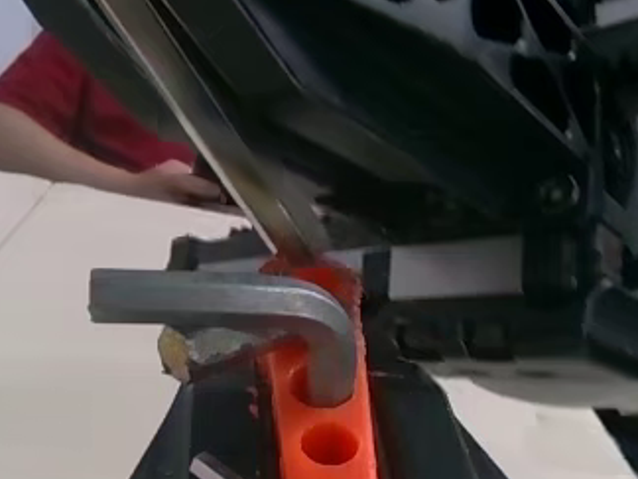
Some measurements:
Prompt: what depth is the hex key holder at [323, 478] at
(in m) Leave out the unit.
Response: 0.066

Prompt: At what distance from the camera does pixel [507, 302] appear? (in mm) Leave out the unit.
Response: 99

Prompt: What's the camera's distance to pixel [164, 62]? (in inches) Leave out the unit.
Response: 2.7

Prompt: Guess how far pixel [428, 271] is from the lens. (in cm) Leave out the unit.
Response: 10.3

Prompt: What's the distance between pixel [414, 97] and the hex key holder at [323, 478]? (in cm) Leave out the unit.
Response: 3.6

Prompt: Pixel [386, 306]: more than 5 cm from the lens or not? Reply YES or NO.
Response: YES

